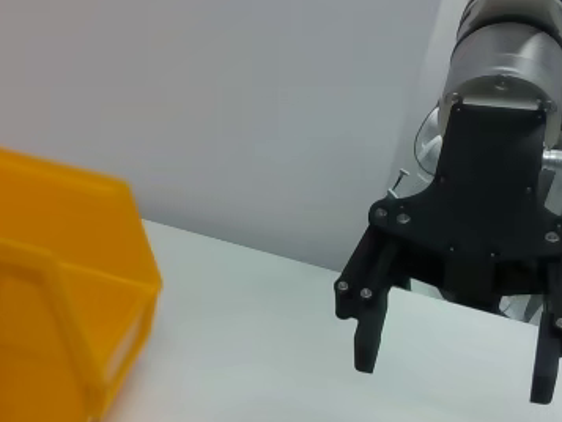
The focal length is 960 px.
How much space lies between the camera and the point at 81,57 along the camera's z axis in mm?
884

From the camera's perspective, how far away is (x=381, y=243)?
0.43 meters

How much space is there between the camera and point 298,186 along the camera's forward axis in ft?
2.97

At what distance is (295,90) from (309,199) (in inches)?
4.06

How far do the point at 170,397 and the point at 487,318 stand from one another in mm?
360

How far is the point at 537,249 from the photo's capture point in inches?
15.91

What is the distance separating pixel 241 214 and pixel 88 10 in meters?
0.23

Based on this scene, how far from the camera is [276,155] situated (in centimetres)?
89.7

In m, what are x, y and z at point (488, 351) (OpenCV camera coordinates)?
(0.168, 0.114, 0.780)

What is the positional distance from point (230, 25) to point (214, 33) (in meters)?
0.02

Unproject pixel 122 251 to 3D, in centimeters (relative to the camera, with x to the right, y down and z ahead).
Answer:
(-9.8, 2.5, 58.9)

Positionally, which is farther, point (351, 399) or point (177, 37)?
point (177, 37)

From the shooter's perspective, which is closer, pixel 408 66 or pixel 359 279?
pixel 359 279

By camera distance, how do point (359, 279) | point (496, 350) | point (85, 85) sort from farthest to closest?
point (85, 85) > point (496, 350) > point (359, 279)

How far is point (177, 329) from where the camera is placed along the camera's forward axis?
0.68 metres

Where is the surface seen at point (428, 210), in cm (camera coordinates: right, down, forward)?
(6.4, 0.0, 41.8)

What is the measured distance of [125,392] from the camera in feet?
1.91

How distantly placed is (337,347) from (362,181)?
0.23m

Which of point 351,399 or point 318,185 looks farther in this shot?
point 318,185

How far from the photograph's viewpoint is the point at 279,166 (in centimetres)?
90.1

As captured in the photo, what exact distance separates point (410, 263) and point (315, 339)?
303 mm

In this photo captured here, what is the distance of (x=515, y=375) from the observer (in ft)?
2.46

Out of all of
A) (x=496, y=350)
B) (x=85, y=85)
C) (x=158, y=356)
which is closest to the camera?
(x=158, y=356)
